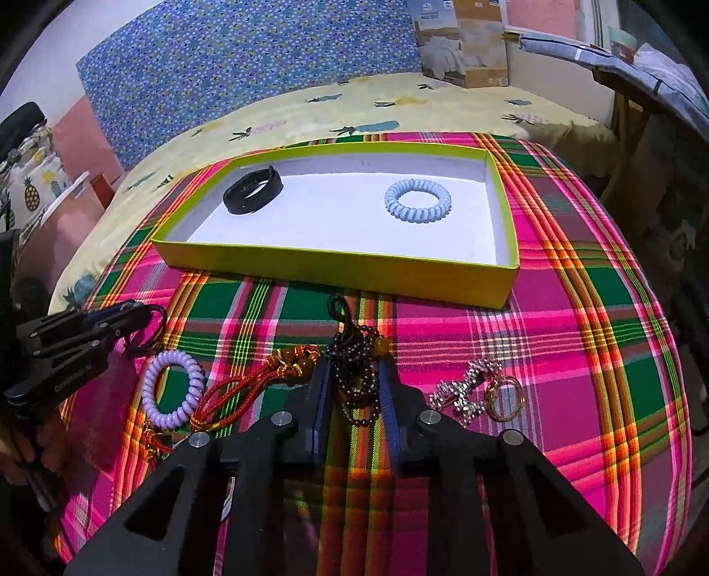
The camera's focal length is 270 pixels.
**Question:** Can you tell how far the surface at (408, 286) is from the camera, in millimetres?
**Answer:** It's roughly 141mm from the lens.

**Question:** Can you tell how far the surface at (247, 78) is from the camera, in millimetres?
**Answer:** It's roughly 918mm from the lens.

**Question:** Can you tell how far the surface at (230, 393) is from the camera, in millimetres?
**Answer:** It's roughly 127mm from the lens.

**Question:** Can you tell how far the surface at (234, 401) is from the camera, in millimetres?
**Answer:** It's roughly 129mm from the lens.

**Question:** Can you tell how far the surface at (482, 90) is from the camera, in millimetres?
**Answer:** It's roughly 838mm from the lens.

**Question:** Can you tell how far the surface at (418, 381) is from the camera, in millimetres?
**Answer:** It's roughly 121mm from the lens.

